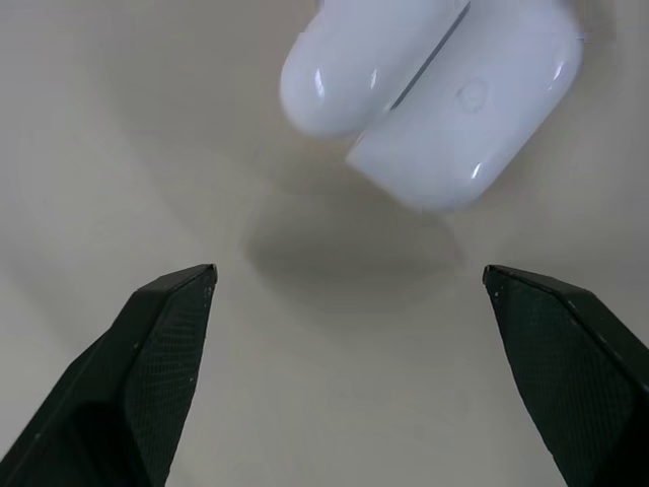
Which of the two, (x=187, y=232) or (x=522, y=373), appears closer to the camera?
(x=522, y=373)

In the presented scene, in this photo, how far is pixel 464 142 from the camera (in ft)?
0.259

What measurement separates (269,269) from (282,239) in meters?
0.011

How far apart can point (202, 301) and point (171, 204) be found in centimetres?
4.5

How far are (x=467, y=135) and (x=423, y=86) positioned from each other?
1.3 cm

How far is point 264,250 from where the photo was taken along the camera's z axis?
0.123 meters

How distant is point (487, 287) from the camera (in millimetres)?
98

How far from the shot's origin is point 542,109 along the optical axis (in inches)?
3.04

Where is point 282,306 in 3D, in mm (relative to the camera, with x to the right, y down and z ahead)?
(-12, 20, 126)

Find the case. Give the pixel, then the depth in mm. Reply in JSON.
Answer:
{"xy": [436, 91], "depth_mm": 76}

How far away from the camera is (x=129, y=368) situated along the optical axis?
5.8 cm

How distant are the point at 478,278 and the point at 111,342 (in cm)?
9.4

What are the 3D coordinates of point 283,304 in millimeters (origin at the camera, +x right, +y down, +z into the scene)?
(-11, 19, 126)

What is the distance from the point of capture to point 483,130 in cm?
7.8

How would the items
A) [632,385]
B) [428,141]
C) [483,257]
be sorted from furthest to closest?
[483,257]
[428,141]
[632,385]

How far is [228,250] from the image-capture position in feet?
0.410

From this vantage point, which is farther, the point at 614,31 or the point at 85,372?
the point at 614,31

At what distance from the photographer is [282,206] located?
0.119 metres
